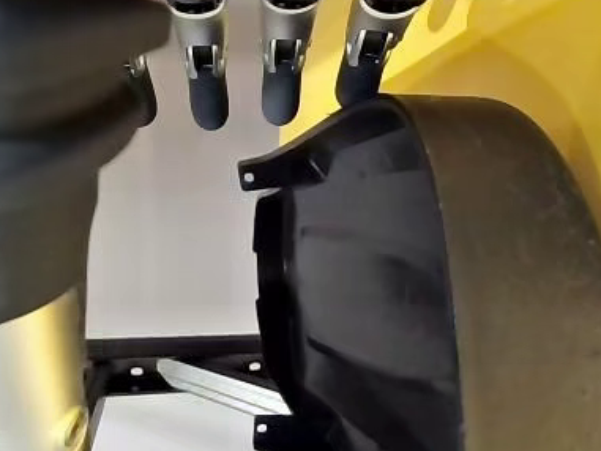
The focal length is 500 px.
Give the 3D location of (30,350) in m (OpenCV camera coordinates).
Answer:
(-0.035, 0.016, 0.063)

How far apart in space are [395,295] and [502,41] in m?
0.107

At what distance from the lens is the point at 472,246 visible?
3.43 inches

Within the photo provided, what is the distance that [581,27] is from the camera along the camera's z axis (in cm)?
11.3

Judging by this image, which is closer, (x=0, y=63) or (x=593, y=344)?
(x=0, y=63)

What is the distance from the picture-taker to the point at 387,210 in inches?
7.93

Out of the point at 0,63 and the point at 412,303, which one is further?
the point at 412,303

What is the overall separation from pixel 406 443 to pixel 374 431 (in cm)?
1.7

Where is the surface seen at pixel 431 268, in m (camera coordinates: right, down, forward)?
(0.048, 0.016, 0.190)

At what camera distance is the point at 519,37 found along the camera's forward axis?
13.1 centimetres

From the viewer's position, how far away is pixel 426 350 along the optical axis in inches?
7.87

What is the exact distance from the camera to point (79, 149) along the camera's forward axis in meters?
0.052

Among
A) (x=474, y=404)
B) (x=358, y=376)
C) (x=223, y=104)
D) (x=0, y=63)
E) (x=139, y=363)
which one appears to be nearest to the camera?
(x=0, y=63)

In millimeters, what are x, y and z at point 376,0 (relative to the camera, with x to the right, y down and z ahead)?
(18, -53, 117)

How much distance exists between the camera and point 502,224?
0.092m

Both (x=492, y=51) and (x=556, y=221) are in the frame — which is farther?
(x=492, y=51)

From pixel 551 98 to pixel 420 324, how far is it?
104mm

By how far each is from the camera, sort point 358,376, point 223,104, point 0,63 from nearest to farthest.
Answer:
point 0,63 < point 223,104 < point 358,376

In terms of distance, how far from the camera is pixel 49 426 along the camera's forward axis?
0.072 m

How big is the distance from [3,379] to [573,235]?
0.101m

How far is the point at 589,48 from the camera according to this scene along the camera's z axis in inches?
4.39

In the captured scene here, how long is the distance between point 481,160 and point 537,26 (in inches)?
2.07
